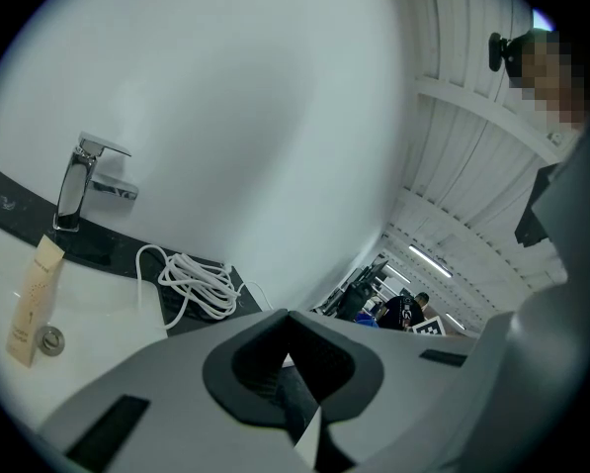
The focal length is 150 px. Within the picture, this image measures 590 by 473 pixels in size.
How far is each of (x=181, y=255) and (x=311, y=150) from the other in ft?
2.433

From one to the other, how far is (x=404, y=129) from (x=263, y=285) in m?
2.398

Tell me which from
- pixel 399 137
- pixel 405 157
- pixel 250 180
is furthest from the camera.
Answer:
pixel 405 157

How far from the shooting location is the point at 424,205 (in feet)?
9.288

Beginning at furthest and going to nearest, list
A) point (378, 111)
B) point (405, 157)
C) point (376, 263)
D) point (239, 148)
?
1. point (376, 263)
2. point (405, 157)
3. point (378, 111)
4. point (239, 148)

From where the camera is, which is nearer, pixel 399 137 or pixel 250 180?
pixel 250 180

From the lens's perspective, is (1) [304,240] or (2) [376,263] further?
(2) [376,263]

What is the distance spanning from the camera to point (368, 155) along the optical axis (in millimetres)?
1140

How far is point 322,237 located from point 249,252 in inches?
31.92

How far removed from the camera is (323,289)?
315.5cm

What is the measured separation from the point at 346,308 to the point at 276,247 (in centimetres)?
176.2

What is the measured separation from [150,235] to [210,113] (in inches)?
18.24

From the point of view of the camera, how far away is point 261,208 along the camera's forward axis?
714 mm

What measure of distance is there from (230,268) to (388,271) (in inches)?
259.87

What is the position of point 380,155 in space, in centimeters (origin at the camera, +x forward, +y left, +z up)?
(132.0, -89.4, 83.0)

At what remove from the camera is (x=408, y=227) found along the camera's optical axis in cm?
403.9

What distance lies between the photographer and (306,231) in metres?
1.151

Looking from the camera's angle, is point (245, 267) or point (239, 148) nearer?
point (239, 148)

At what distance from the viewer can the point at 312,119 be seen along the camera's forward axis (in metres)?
0.583

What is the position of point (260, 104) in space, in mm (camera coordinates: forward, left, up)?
(406, 115, 457)

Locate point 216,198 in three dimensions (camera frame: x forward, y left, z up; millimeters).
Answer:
(525, 301, 148)

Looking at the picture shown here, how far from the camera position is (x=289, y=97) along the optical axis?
17.59 inches

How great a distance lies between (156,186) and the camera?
34.9cm
